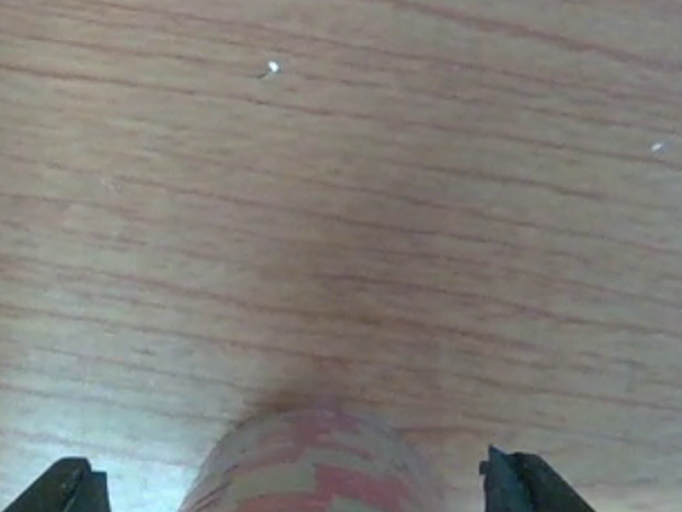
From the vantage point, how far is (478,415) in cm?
13.7

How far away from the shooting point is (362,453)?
119 millimetres

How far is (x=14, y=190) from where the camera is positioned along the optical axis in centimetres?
13.6

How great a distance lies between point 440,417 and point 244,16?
69 mm

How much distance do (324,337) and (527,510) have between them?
0.179 ft

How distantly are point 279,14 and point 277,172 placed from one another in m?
0.03

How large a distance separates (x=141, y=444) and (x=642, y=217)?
85mm

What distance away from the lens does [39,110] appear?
5.30 inches

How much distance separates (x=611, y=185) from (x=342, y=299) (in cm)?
4.4

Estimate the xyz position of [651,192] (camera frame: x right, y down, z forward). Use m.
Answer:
(0.047, -0.010, 0.134)

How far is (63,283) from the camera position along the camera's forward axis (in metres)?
0.14

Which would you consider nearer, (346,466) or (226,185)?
(346,466)

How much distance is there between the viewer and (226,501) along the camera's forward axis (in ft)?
0.33

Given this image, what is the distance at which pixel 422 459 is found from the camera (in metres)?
0.14

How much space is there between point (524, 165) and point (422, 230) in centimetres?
1.8

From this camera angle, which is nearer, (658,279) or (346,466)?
(346,466)

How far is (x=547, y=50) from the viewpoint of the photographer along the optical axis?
0.13 m

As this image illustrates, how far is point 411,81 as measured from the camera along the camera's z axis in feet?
0.44

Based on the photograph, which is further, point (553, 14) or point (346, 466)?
point (553, 14)

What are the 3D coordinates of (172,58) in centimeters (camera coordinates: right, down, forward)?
(-2.6, -3.1, 13.4)

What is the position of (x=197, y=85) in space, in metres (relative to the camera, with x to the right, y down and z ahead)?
(-0.022, -0.027, 0.134)
